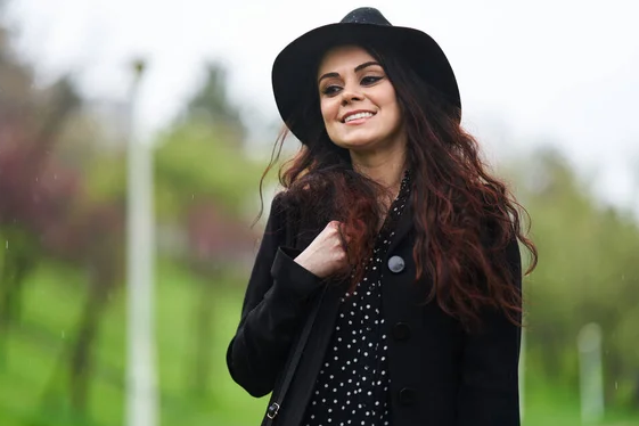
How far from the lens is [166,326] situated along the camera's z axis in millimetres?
30121

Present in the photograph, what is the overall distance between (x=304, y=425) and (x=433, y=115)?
806 mm

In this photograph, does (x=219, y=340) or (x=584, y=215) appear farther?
(x=584, y=215)

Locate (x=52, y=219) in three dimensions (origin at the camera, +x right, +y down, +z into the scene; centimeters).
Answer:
(-634, 15, 2828)

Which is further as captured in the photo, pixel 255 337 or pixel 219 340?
pixel 219 340

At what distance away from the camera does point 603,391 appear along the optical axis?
4437 cm

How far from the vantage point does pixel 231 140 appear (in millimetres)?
30800

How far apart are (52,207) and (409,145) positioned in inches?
1044

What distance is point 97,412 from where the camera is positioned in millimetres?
27715

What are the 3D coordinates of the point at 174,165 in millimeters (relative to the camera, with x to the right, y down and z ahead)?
(-3623, -1184, 29766)

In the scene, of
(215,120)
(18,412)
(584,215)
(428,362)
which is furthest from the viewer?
(584,215)

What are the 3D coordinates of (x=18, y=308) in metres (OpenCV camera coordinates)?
(-6.78, 2.14, 26.80)

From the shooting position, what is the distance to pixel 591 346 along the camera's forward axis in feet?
135

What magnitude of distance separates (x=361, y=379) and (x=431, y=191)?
1.51 ft

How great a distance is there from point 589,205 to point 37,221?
18279 mm

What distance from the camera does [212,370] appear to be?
3024 centimetres

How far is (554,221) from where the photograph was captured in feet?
124

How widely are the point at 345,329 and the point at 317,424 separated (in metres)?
0.22

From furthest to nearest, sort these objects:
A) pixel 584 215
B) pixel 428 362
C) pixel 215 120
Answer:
pixel 584 215 > pixel 215 120 > pixel 428 362

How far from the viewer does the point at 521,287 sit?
2.70 m

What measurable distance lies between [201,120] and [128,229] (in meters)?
3.38

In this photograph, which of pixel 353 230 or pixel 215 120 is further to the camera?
pixel 215 120

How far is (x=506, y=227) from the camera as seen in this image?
8.86 ft
